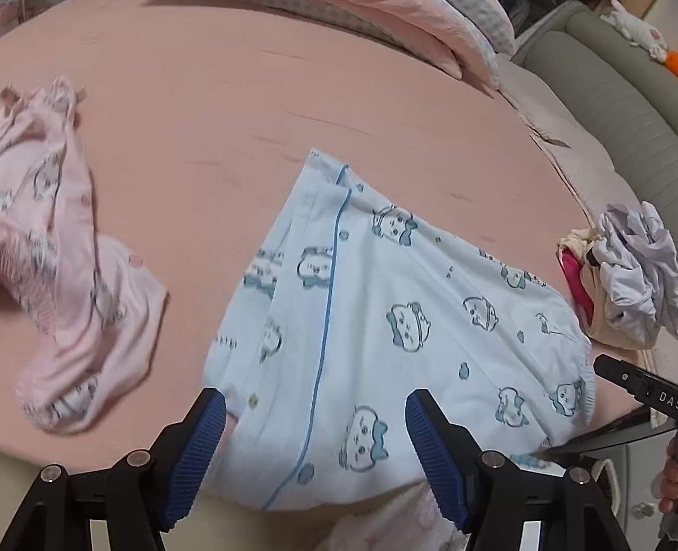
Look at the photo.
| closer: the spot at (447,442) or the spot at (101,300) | the spot at (447,442) |
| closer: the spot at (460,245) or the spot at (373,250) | the spot at (373,250) |
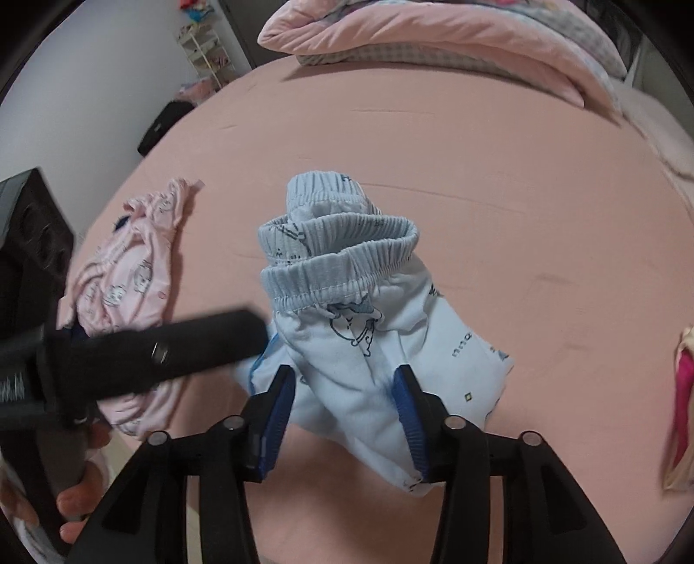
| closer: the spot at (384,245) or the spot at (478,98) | the spot at (384,245) |
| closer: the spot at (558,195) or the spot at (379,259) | the spot at (379,259) |
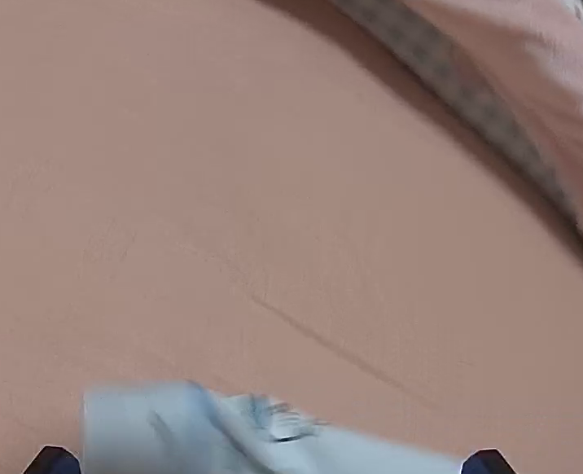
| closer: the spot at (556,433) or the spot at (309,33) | the spot at (556,433) |
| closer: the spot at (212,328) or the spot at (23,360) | the spot at (23,360) |
